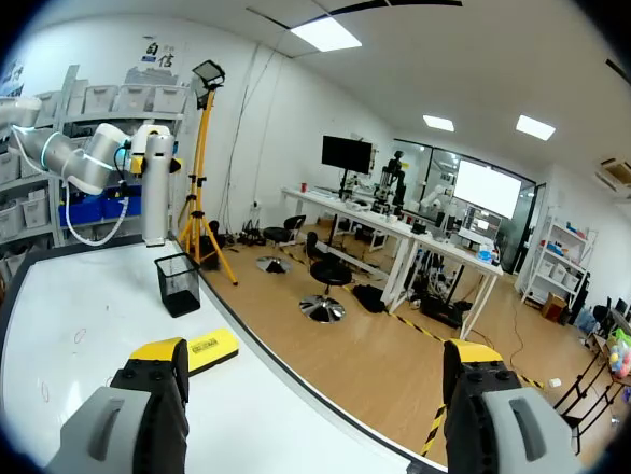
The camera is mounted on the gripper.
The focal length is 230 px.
Input: how far away is point (415,91) from the camera in this shot
I need it in metres. Tell me briefly.
Output: 2.79 meters from the camera.
Input: So how far away from us is point (447,135) in this picture? I need it in metres. Tell me briefly.
Output: Approximately 4.23 meters.
Input: how far away is point (447,135) from point (430,272)
I need it in metres. Tell me briefly.
Output: Approximately 3.66 meters.
